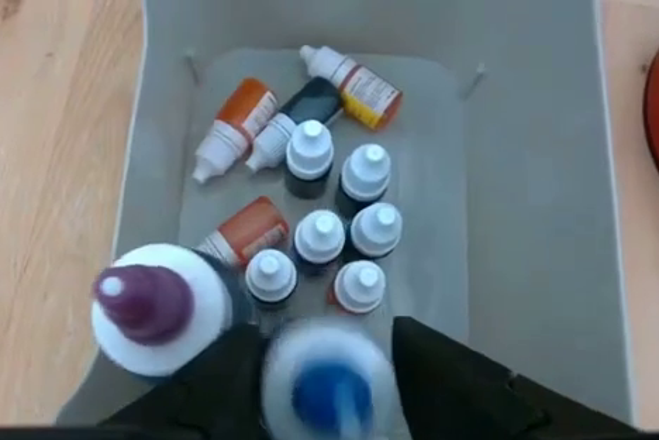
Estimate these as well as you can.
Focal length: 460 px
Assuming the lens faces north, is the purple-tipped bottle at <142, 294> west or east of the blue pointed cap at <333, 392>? west
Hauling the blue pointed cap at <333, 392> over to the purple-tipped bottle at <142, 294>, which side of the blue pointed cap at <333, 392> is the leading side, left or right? left
